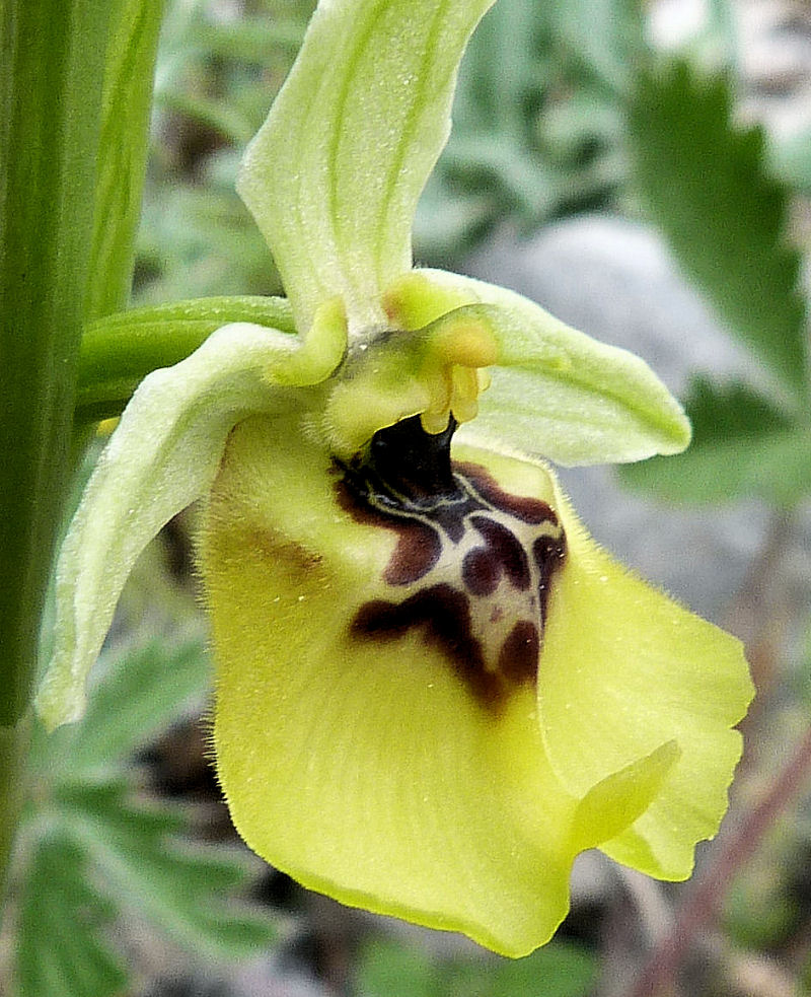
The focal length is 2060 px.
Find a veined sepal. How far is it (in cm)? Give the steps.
Position in the image: (167, 476)
Edge pixels: (37, 707), (328, 305)
Apparent size = sqrt((328 - 37)**2 + (707 - 305)**2) = 496 px
Actual size ~ 1.1 cm
Depth = focal length * actual size / apparent size = 2060 * 1.1 / 496 = 4.6 cm
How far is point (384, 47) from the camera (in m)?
0.049
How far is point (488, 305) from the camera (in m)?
0.050
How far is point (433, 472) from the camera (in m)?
0.053
